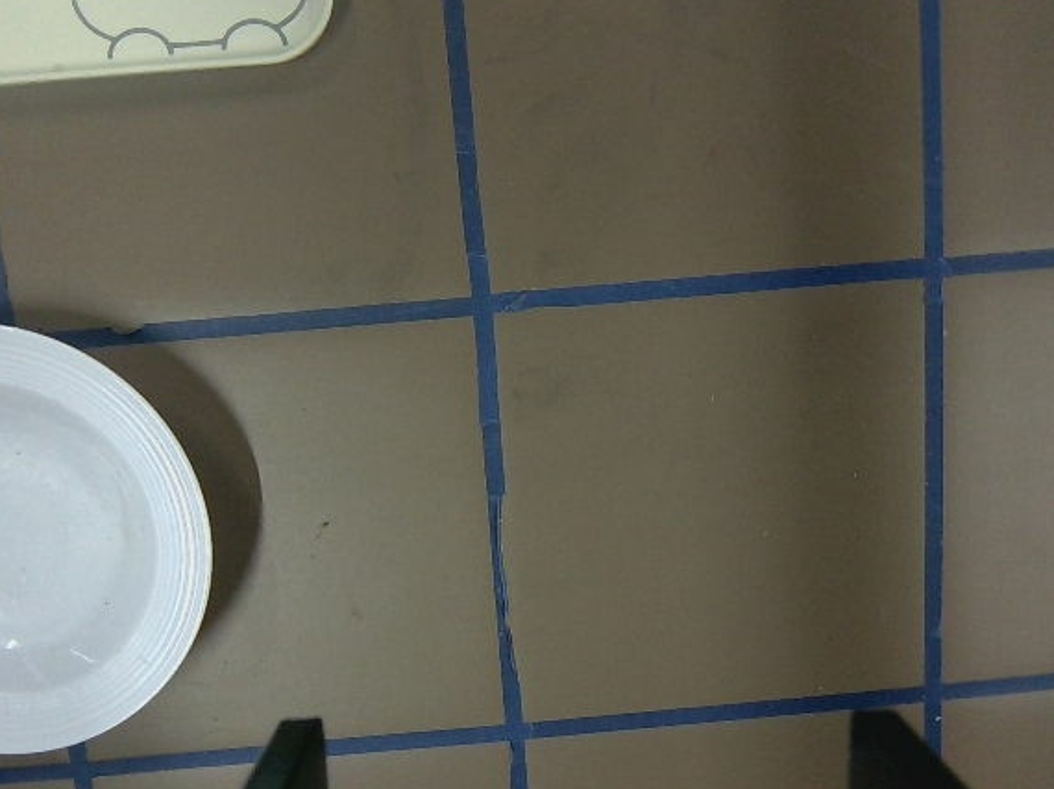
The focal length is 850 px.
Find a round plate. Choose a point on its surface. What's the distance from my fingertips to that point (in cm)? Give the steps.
Where the fingertips would meet: pixel (582, 738), depth ≈ 16.0 cm
Round plate: pixel (67, 525), depth ≈ 45.3 cm
Ahead = object depth − fingertip depth = 45.3 − 16.0 = 29.3 cm
Right of the fingertips ≈ -25.4 cm
Down from the fingertips ≈ -0.2 cm
Total distance = √(ahead² + right² + down²) = √(29.3² + (-25.4)² + (-0.2)²) = 38.8 cm
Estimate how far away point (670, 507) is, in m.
0.468
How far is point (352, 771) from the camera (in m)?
0.486
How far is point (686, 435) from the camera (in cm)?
46.2
